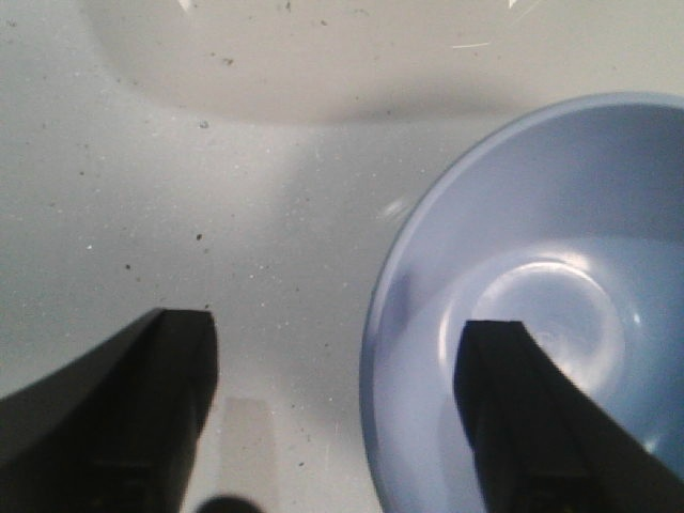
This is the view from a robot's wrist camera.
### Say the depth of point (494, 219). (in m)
0.159 m

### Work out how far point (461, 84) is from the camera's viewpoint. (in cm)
18.2 cm

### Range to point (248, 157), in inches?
6.9 in

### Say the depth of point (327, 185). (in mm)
175 mm

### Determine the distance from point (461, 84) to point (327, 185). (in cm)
5.9 cm

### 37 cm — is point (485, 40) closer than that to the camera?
Yep

